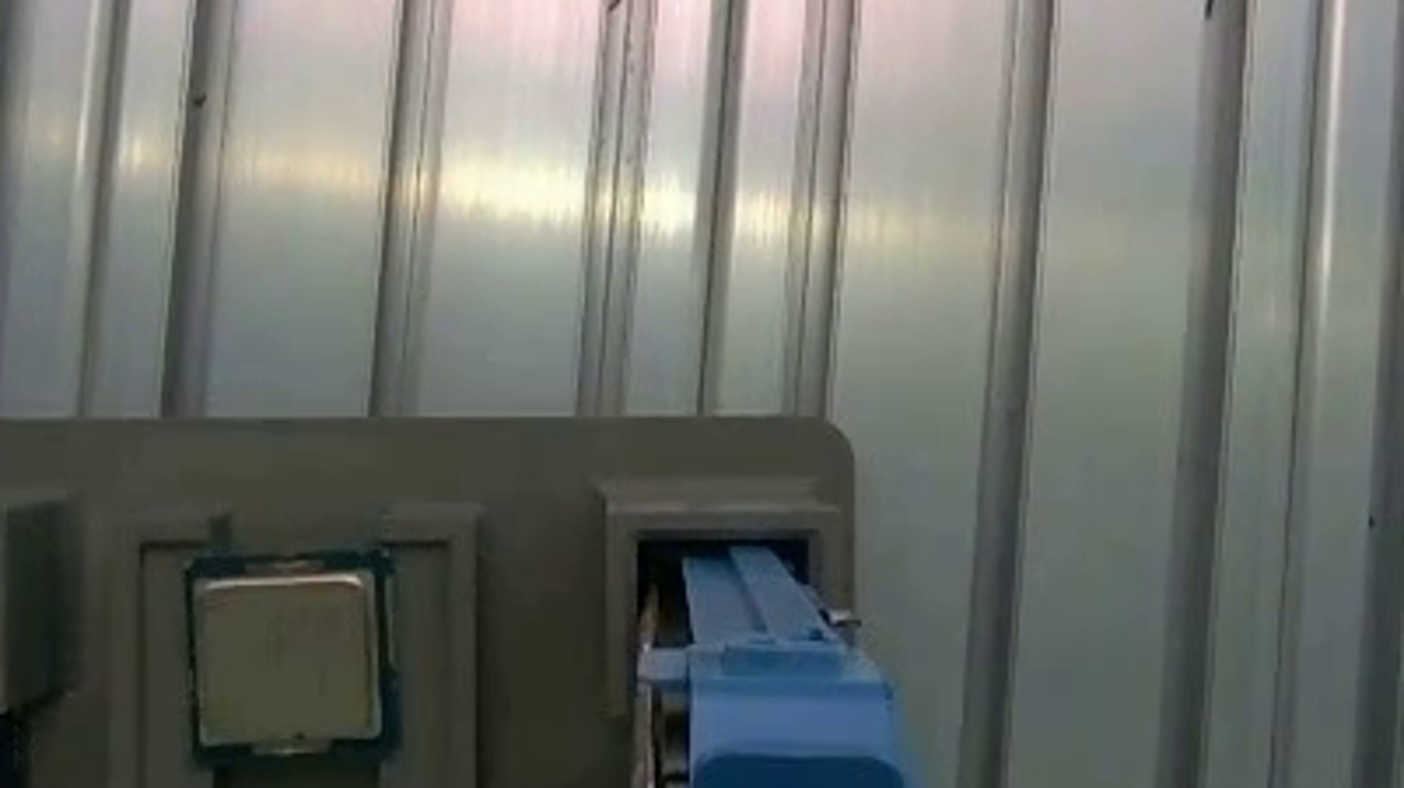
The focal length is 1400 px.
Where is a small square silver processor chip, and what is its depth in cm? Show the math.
Pixel: (288, 667)
Opposite edges: (192, 664), (378, 656)
Span in pixels = √((378 − 192)² + (664 − 656)²) = 186 px
Actual span ≈ 3.2 cm
Depth = focal length × actual span / span in pixels = 1400 × 3.2 / 186 = 24.1 cm
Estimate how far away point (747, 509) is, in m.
0.227
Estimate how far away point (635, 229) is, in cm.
27.3
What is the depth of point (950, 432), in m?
0.274
